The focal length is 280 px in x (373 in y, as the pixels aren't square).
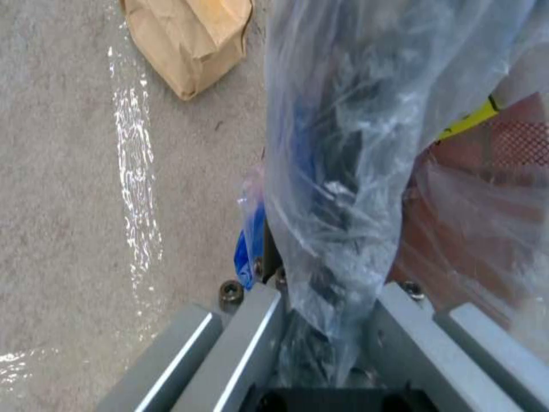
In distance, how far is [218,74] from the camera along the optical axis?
1.145 feet

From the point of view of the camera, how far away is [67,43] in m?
0.333

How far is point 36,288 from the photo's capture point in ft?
1.110

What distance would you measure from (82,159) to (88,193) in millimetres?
31

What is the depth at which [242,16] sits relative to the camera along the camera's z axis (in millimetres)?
315

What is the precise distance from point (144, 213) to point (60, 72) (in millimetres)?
157

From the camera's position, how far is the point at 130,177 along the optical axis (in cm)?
35.7

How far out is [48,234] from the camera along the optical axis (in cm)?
33.9

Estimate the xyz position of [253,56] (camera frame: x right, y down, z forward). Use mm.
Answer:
(-30, -153, 386)

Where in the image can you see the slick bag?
(343,172)

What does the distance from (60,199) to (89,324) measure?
0.123 metres

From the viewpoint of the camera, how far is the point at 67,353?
1.148ft

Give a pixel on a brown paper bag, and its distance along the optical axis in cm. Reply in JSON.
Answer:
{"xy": [189, 40], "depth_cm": 30.6}

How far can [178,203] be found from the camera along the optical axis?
14.65 inches

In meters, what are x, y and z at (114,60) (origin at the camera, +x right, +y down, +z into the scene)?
(-0.199, -0.135, 0.345)

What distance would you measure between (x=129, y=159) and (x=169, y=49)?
0.115 m
